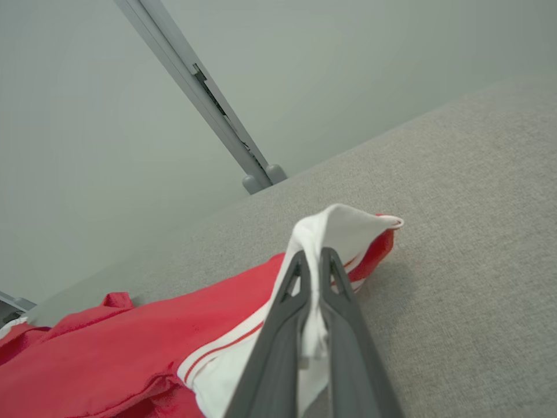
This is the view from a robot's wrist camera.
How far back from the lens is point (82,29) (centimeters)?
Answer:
Somewhere near 56.8 centimeters.
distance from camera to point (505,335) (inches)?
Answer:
That's 5.5 inches.
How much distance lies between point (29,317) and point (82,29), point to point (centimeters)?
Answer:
My estimate is 52.0 centimeters.
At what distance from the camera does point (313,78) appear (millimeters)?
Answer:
Somewhere near 609 millimeters.
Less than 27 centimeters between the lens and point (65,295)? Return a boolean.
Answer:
False
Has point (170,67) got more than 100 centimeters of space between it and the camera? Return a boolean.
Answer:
False
